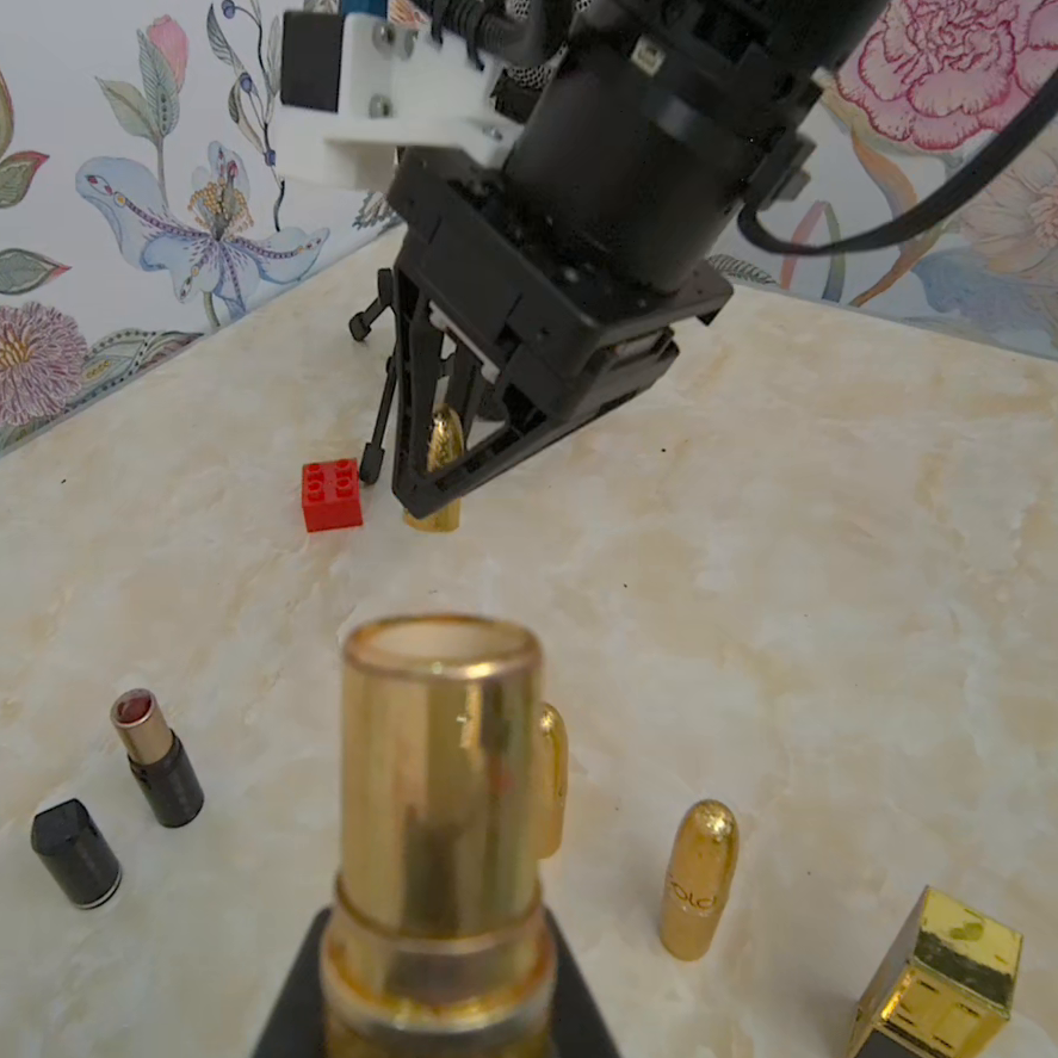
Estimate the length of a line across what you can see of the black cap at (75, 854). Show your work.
True size ≈ 4.2 cm
Opposite edges: (47, 810), (105, 901)
Size in pixels = √((105 - 47)² + (901 - 810)²) = 108 px
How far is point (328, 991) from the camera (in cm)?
7.3
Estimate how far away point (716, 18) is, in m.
0.158
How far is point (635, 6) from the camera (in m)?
0.164
